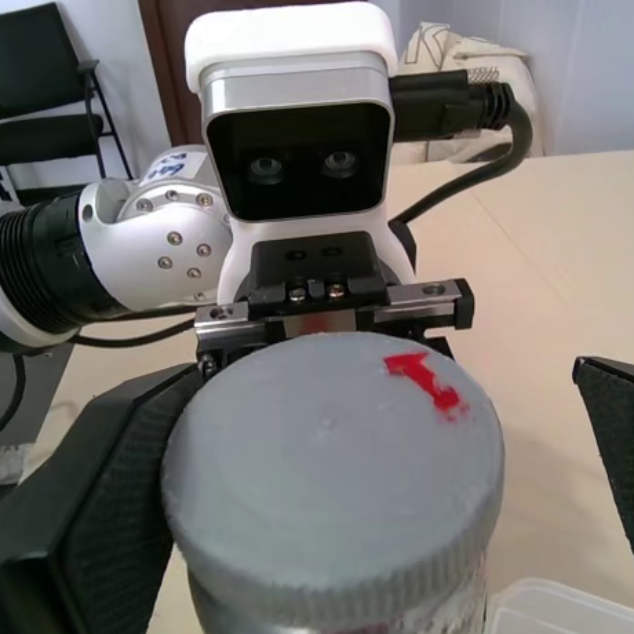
the grey lid located at (334, 492) aperture needed: 5 centimetres
the grey lid located at (334, 492) distance from lens: 7 centimetres
